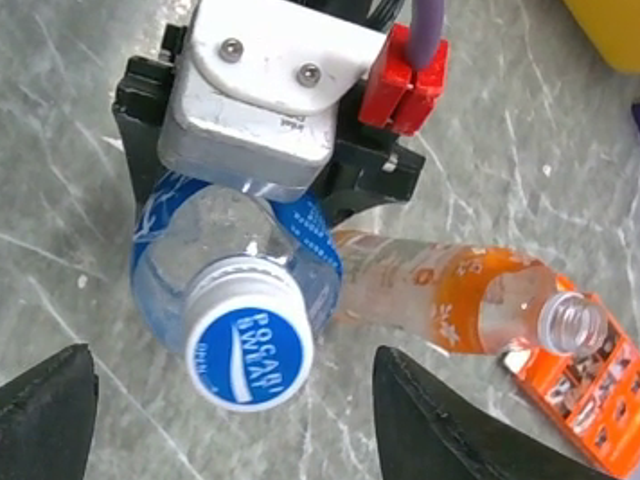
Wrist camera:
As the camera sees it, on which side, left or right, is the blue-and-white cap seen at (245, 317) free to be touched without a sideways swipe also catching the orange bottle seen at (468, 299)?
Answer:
left
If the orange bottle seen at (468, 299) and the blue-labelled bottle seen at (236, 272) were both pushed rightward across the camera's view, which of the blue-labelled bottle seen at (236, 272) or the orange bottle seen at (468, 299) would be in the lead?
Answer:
the orange bottle
